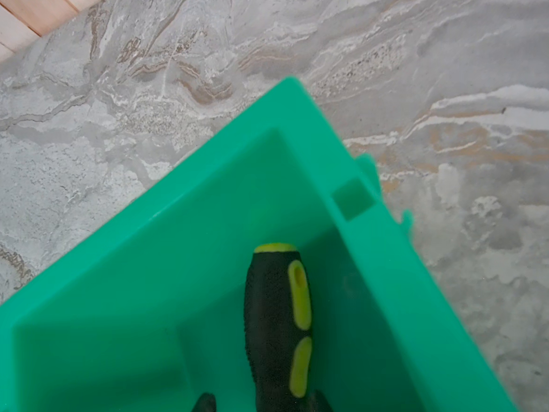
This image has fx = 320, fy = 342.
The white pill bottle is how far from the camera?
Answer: I can't tell, because I don't see any white pill bottle.
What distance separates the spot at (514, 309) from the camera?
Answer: 10.9 cm
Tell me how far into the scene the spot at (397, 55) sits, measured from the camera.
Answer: 15.5 cm
